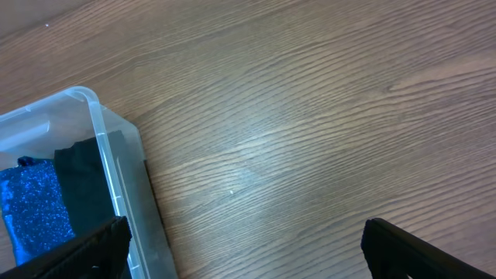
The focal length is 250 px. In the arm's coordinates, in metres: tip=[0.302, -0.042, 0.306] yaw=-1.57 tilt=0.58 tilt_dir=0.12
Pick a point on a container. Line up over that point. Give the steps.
Container: pixel (64, 119)
Spot straight below the gripper: (261, 189)
Offset right in the image: about -0.288 m
Offset up in the image: about 0.099 m
Image right, in the arm's axes = (cos(yaw), sin(yaw)) = (cos(-1.57), sin(-1.57)) = (0.001, -1.000)
Image up, in the arm's axes = (-sin(yaw), cos(yaw)) = (1.000, 0.001)
Move = offset right * image right + offset up * image up = -0.288 * (0.001, -1.000) + 0.099 * (1.000, 0.001) = (0.099, 0.288) m
Target = tip + move = (0.302, -0.042) + (0.099, 0.288) = (0.401, 0.246) m
Distance to move = sqrt(0.099^2 + 0.288^2) = 0.305 m
Lined up before the move (within 0.02 m)? 0.305 >= 0.02, so no
